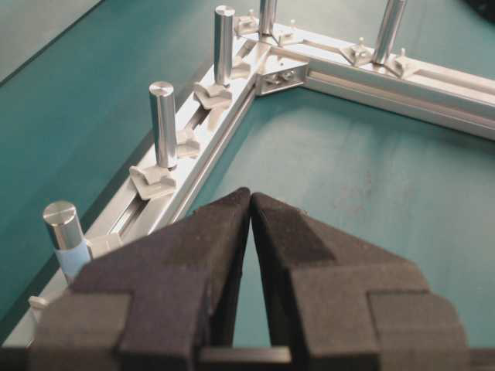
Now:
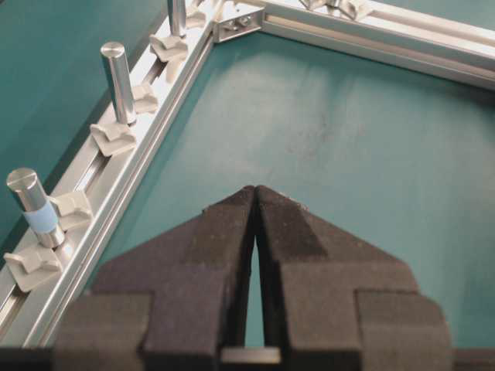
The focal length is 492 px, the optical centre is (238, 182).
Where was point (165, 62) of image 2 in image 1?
[209, 110]
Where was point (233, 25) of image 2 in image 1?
[275, 78]
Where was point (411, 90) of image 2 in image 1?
[458, 150]
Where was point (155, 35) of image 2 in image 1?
[200, 83]
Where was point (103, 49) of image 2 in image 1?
[151, 88]
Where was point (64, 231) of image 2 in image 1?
hidden
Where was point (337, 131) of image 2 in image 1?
[383, 188]
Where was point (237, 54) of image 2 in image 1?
[278, 107]
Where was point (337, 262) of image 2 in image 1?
on the gripper
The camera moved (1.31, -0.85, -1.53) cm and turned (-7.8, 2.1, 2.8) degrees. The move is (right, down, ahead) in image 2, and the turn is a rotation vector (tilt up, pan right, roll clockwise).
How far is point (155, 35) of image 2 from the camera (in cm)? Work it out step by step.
Match in image 1: (200, 83)
Lens distortion: small
Without the rotation = (200, 83) rotated by (7.8, -2.1, -2.8) degrees = (173, 13)
Disparity in y = 13 − 35 = -22 px
Pixels from centre = 13 − 182 = -169 px
Depth = (focal length × move down − pixels from centre × move ahead) ÷ disparity = (492 × (-0.85) − (-169) × (-1.53)) ÷ (-22) = (-418.2 − 258.57) ÷ (-22) = -676.77 ÷ (-22) = 30.8 cm
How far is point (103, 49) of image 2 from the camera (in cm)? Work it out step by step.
Match in image 1: (151, 88)
Lens distortion: small
Without the rotation = (151, 88) rotated by (7.8, -2.1, -2.8) degrees = (122, 20)
Disparity in y = 20 − 49 = -29 px
Pixels from centre = 20 − 182 = -162 px
Depth = (focal length × move down − pixels from centre × move ahead) ÷ disparity = (492 × (-0.85) − (-162) × (-1.53)) ÷ (-29) = (-418.2 − 247.86) ÷ (-29) = -666.06 ÷ (-29) = 23.0 cm
